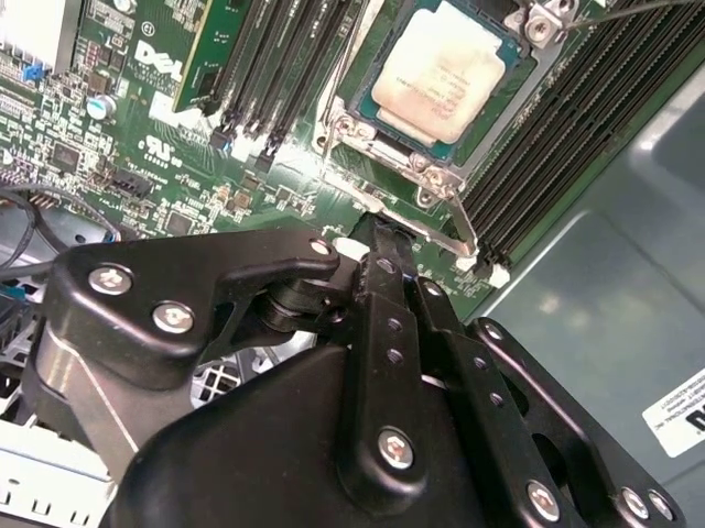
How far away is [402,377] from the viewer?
78 mm

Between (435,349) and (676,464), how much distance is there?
0.280 ft

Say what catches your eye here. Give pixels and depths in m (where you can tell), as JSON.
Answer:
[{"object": "grey metal cpu cover", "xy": [356, 76], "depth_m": 0.178}, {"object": "thin steel lever", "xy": [441, 238]}]

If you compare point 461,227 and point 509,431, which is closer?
point 509,431

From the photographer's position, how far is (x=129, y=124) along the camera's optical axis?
19.4 cm

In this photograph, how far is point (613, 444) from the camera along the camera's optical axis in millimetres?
93

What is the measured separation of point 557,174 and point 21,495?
0.30 m

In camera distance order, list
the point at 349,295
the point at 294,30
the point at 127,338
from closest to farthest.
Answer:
the point at 127,338 < the point at 349,295 < the point at 294,30

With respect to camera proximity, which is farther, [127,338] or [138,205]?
[138,205]

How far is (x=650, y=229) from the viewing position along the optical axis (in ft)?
0.55

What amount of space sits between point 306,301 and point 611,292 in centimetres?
12.9

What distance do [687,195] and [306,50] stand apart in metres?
0.15

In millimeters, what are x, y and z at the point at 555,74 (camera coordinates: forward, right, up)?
(178, 84, 77)

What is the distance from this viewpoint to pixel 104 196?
214mm

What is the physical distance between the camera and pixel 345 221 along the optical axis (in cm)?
21.8

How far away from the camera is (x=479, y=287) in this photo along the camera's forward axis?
238mm

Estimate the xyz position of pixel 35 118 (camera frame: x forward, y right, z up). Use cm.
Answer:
(19.4, -14.1, 6.5)

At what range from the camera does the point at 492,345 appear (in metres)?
0.11
